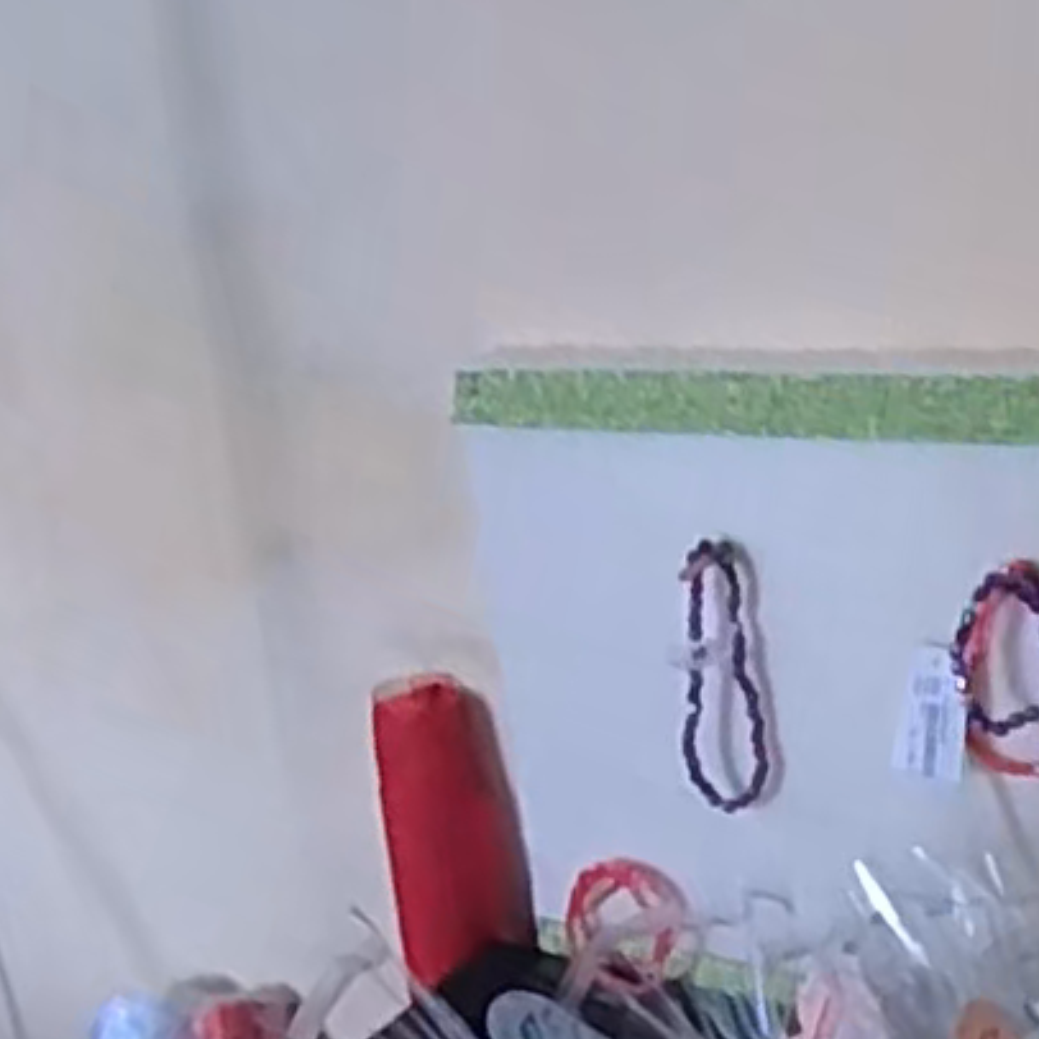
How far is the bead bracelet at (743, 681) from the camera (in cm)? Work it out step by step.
Edges: (698, 541), (733, 814)
True size: about 12.1 cm
Size in pixels = sqrt((733 - 698)^2 + (814 - 541)^2) = 275 px
Focal length: about 1550 px
Depth = focal length * true size / size in pixels = 1550 * 12.1 / 275 = 68.2 cm
